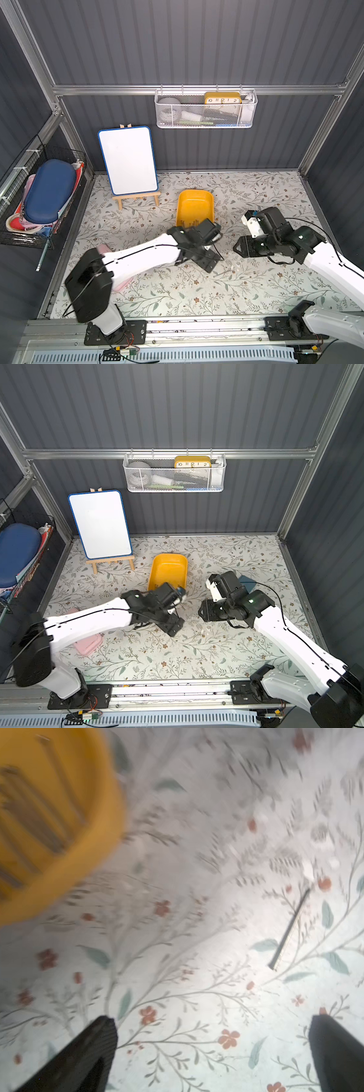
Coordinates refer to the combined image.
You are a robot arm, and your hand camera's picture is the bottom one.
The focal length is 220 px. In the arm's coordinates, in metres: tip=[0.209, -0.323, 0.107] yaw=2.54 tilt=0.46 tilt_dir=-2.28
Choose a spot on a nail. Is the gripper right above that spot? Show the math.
Nail: pixel (290, 928)
Spot straight below the gripper: (205, 962)
Gap right in the picture ≈ 0.076 m
Gap up in the picture ≈ 0.028 m
Picture right, in the arm's axes = (cos(yaw), sin(yaw)) = (cos(2.54), sin(2.54)) = (-0.824, 0.566)
Picture up, in the arm's axes = (-sin(yaw), cos(yaw)) = (-0.566, -0.824)
Move = gap right × picture right + gap up × picture up = 0.076 × (-0.824, 0.566) + 0.028 × (-0.566, -0.824) = (-0.078, 0.020) m
Goal = tip + move = (0.209, -0.323) + (-0.078, 0.020) = (0.131, -0.303) m
Length of the move = √((-0.078)² + 0.020²) = 0.081 m
Lined up (within 0.02 m)? 0.081 ≥ 0.02, so no
